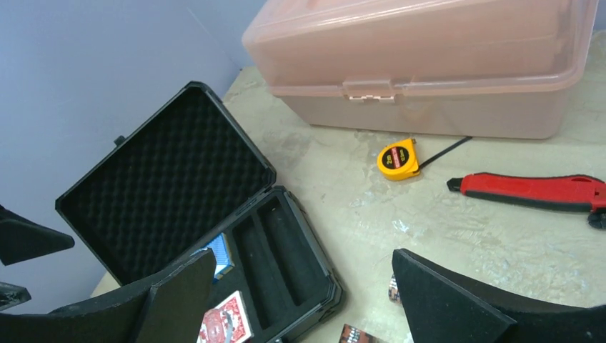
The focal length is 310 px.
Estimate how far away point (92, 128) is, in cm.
67.9
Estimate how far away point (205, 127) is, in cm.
50.4
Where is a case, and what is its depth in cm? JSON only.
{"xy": [179, 189], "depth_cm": 52.2}
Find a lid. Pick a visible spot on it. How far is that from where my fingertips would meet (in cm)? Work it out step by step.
Where the fingertips would meet: pixel (303, 252), depth ≈ 14.6 cm
Lid: pixel (186, 171), depth ≈ 51.7 cm
Forward = object depth - fingertip depth = 51.7 - 14.6 = 37.1 cm
Right of the fingertips ≈ -20.2 cm
Down from the fingertips ≈ -4.3 cm
Distance = √(forward² + right² + down²) = √(37.1² + (-20.2)² + (-4.3)²) = 42.5 cm
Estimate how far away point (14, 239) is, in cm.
32.8
